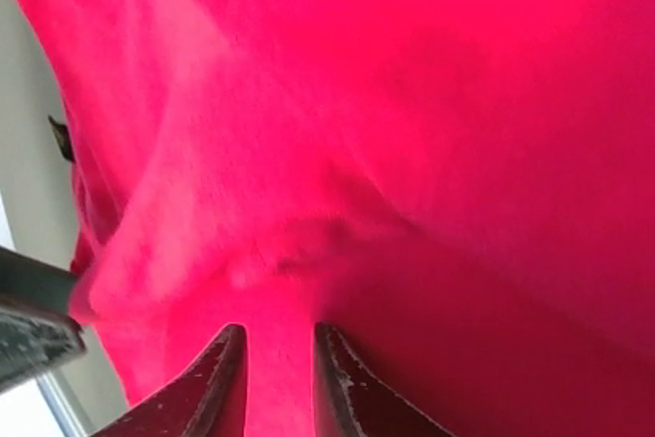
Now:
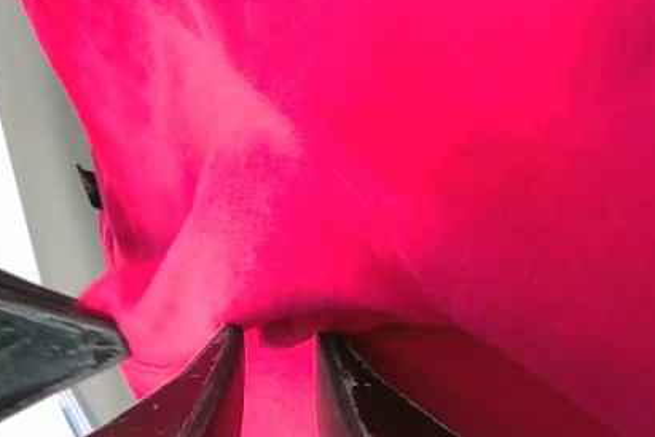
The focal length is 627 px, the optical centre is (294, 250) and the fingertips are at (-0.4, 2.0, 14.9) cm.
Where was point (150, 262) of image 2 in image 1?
[122, 208]
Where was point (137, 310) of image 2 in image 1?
[112, 259]
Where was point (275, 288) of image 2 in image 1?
[240, 214]
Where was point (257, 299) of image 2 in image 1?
[224, 228]
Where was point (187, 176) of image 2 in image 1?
[156, 115]
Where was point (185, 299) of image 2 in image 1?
[158, 238]
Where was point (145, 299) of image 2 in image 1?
[120, 245]
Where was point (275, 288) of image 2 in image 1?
[240, 214]
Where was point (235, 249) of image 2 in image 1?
[200, 181]
